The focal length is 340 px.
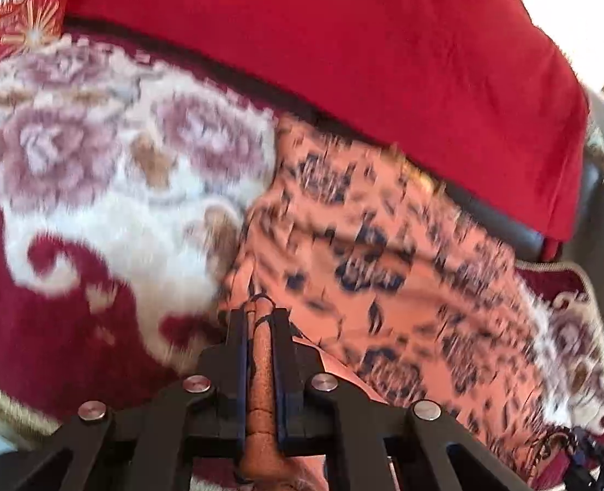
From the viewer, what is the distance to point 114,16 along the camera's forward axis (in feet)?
1.30

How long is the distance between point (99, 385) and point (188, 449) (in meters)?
0.14

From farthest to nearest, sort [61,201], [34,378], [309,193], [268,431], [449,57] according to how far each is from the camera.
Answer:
[449,57] > [309,193] > [61,201] > [34,378] > [268,431]

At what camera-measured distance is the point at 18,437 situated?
0.11 meters

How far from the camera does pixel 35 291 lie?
0.514 ft

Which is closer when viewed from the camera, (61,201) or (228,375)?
(228,375)

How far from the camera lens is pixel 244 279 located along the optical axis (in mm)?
255

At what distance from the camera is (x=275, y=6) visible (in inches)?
17.98

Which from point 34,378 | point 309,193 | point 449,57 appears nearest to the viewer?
point 34,378

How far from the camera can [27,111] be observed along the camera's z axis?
0.22 m

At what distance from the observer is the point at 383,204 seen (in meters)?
0.39

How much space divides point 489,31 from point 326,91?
16.56 inches

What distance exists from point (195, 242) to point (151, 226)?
0.123 feet

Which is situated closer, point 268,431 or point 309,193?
point 268,431

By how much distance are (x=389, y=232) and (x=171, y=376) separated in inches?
10.10

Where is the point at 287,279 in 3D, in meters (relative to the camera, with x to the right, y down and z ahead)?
(-0.011, 0.028, 0.277)

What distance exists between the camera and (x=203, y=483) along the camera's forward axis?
0.500ft

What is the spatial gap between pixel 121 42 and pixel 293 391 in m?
0.56

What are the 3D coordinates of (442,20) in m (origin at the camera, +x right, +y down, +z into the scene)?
(0.297, -0.431, 0.511)

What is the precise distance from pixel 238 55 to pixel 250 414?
53.0 cm

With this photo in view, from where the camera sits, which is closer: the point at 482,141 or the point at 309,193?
the point at 309,193

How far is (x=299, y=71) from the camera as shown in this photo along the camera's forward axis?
0.50 m

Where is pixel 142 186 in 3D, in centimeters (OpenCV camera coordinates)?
(-12.8, -4.8, 24.6)
